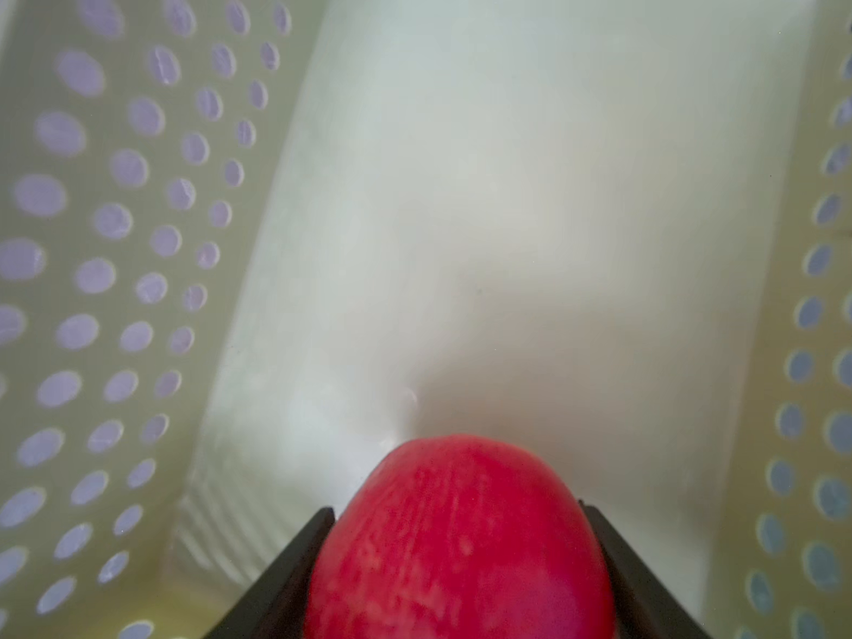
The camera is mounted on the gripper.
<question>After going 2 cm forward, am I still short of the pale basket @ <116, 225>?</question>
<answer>Yes</answer>
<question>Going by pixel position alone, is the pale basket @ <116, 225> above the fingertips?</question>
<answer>Yes</answer>
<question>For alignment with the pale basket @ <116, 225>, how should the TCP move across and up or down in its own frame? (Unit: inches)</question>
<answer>Left: 3.8 in / up: 2.5 in</answer>
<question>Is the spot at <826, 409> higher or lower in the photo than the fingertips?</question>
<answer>Higher</answer>
